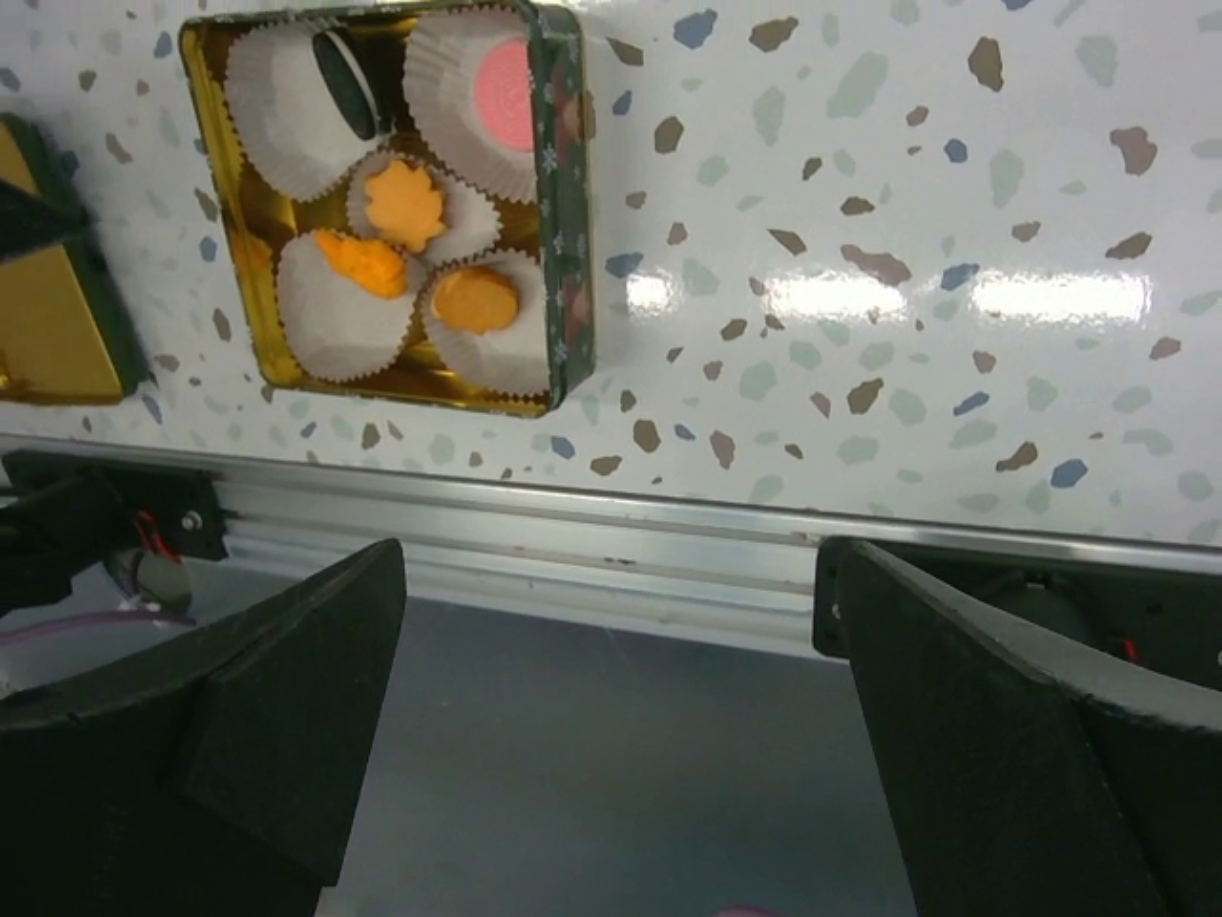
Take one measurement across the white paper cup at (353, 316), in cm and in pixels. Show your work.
Actual size ≈ 7.3 cm
Endpoints: (277, 294), (407, 332)
Apparent size = √((407 − 277)² + (332 − 294)²) = 135 px
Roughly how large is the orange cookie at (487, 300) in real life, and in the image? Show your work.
Actual size ≈ 4.1 cm
Endpoints: (432, 300), (518, 300)
Apparent size = 518 − 432 = 86 px
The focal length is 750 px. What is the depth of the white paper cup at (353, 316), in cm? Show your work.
Depth = focal length × actual size ÷ apparent size = 750 × 7.3 ÷ 135 = 40.6 cm
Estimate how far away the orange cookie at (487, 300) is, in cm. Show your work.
Depth = focal length × actual size ÷ apparent size = 750 × 4.1 ÷ 86 = 35.8 cm
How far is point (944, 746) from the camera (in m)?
0.10
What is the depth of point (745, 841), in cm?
49.3
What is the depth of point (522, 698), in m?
0.51
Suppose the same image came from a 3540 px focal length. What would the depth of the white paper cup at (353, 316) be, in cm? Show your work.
Depth = focal length × actual size ÷ apparent size = 3540 × 7.3 ÷ 135 = 191.4 cm
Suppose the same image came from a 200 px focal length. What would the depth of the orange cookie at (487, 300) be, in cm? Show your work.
Depth = focal length × actual size ÷ apparent size = 200 × 4.1 ÷ 86 = 9.5 cm
